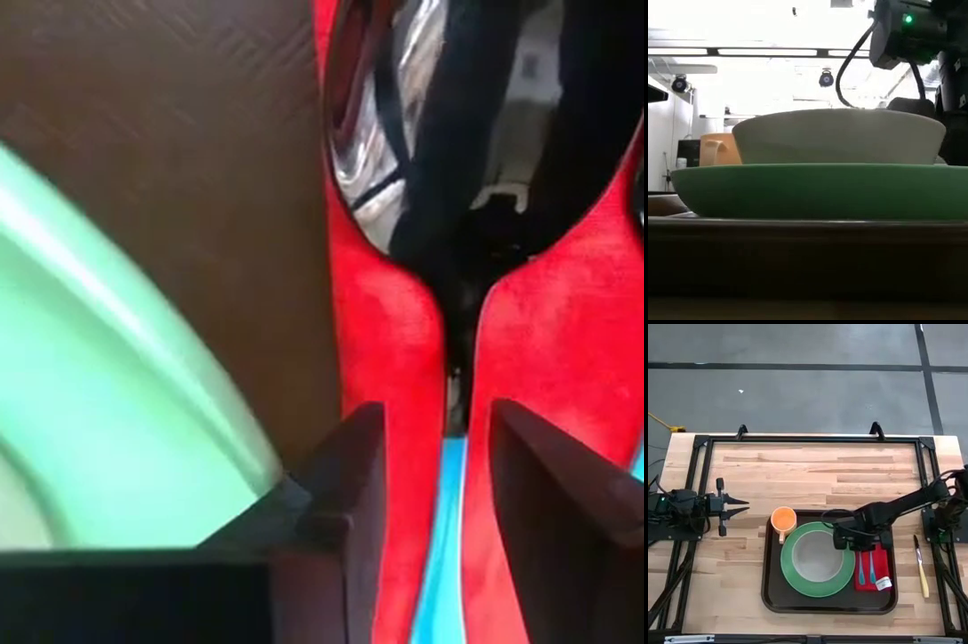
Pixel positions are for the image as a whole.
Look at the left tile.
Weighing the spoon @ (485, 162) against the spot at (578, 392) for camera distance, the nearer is the spoon @ (485, 162).
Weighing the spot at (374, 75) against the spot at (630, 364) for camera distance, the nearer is the spot at (374, 75).
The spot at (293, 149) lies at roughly 9.6 cm from the camera.
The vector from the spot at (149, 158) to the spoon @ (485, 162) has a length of 5.5 cm.
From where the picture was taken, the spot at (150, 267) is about 11.1 cm away.
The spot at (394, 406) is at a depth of 11.3 cm.
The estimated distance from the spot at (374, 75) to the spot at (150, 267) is 5.5 cm.
